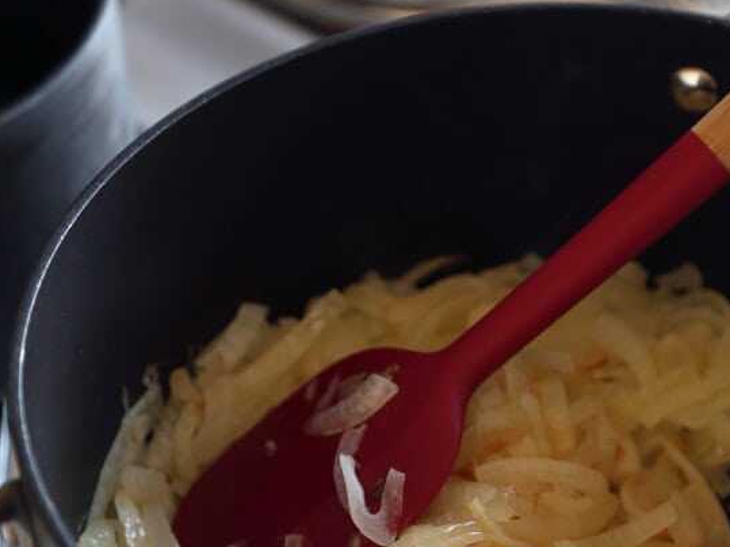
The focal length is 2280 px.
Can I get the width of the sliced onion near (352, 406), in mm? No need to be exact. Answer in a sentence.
I'd say 9 millimeters.
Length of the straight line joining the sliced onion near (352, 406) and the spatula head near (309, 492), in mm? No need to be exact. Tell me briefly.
Somewhere around 28 millimeters.
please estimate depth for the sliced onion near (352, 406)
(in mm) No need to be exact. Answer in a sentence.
The sliced onion near (352, 406) sits about 625 millimeters away.
